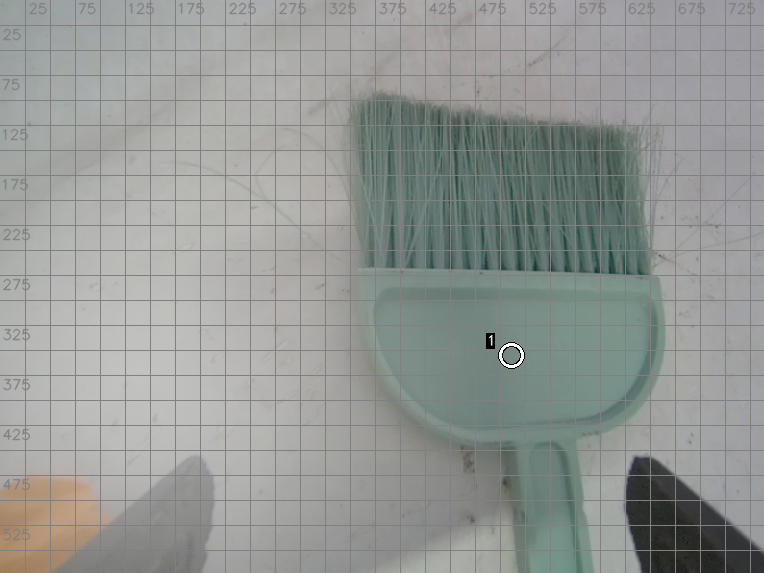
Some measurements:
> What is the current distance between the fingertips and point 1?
about 67 millimeters
